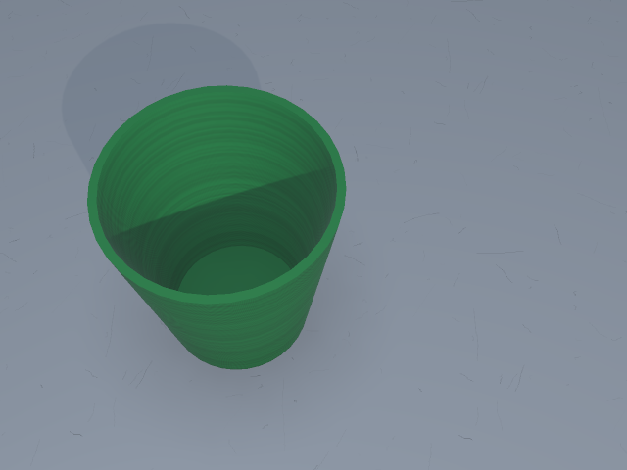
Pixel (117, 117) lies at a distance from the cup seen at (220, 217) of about 9.6 centimeters.
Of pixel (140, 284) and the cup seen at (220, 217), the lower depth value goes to pixel (140, 284).
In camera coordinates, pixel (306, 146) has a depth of 28.3 centimeters.
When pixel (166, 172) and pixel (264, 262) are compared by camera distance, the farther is pixel (264, 262).
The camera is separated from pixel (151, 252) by 31.0 centimeters.
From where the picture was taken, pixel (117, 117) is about 39.2 centimeters away.
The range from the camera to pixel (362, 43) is 41.7 centimeters.
